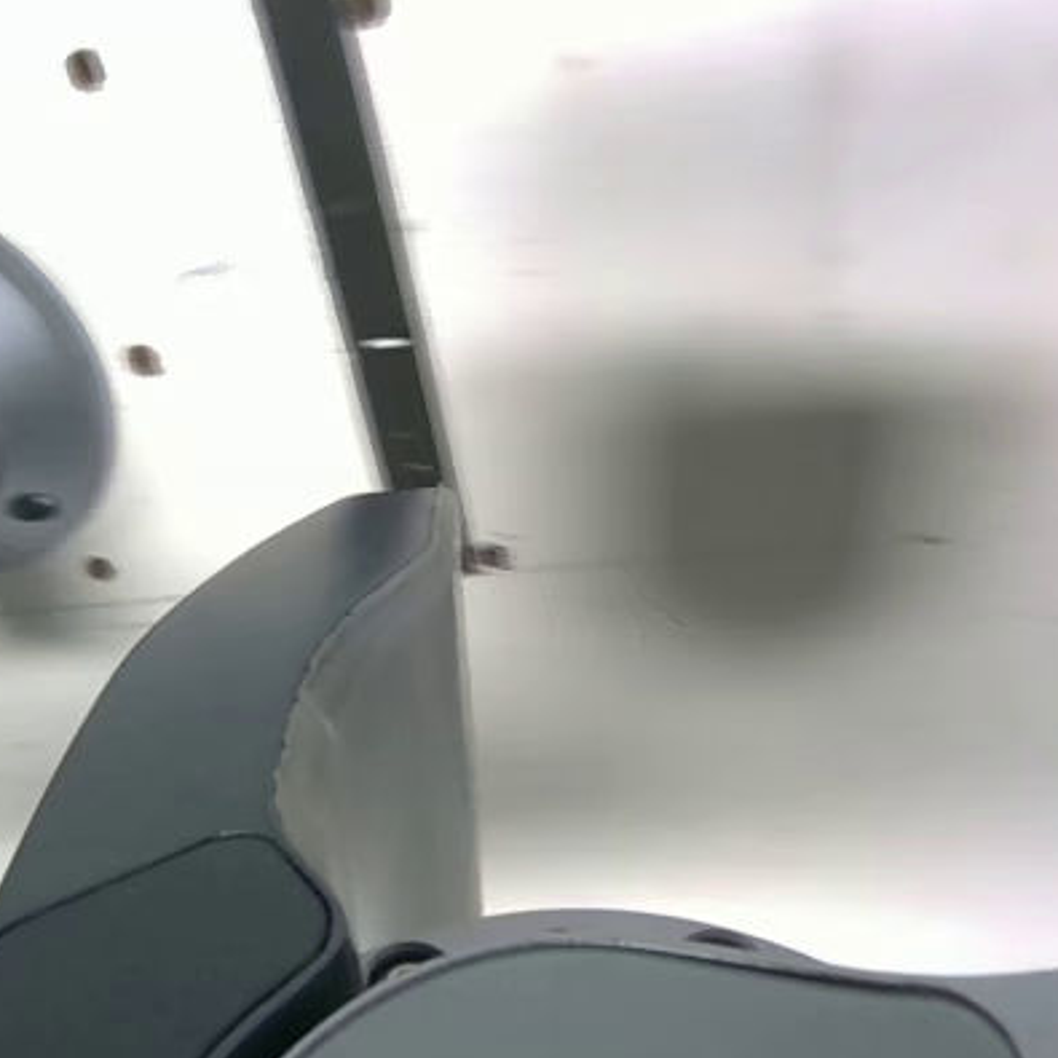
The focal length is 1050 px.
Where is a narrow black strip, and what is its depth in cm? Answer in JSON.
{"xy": [320, 65], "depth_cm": 21.9}
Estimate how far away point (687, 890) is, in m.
0.353
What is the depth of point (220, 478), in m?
0.281
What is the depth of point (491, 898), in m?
0.368
